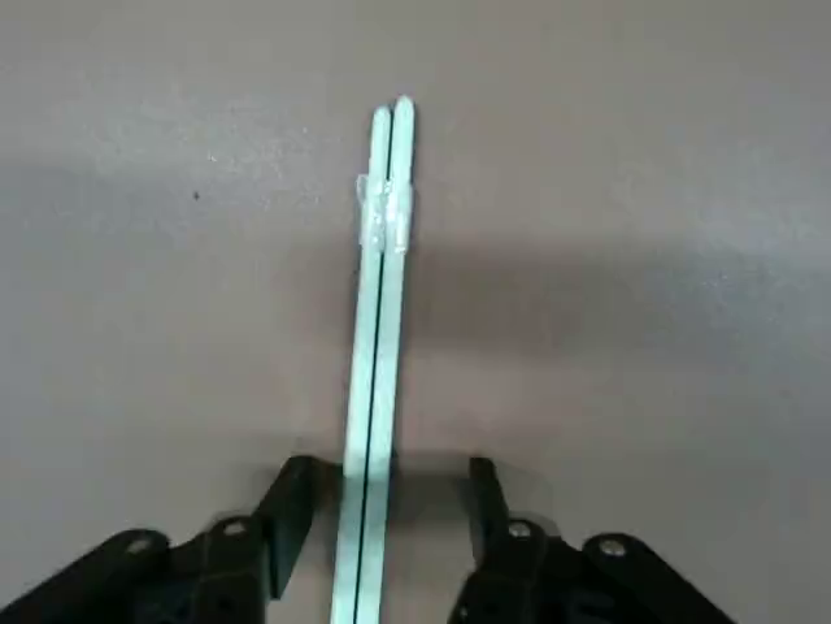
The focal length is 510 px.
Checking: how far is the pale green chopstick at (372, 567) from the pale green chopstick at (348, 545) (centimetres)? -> 1.0 cm
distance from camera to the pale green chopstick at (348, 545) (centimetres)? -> 15.3 cm
